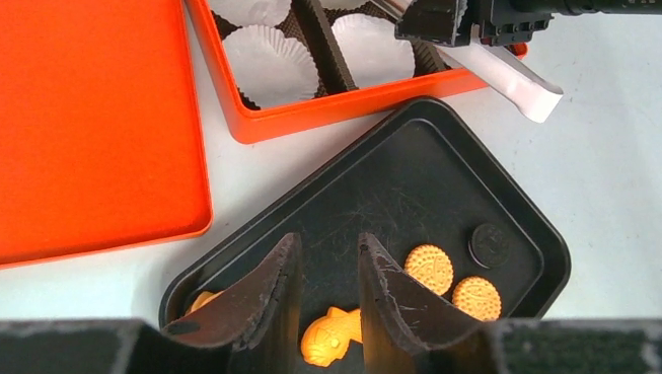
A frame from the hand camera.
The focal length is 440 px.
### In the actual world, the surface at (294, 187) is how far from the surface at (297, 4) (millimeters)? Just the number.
182

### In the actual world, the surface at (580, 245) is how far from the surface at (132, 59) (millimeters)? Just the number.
493

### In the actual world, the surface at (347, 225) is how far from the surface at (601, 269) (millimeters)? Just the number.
298

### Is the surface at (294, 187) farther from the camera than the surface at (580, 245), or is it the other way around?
surface at (580, 245)

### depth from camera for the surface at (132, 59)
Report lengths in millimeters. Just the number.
387

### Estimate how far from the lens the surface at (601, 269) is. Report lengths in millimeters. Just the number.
474

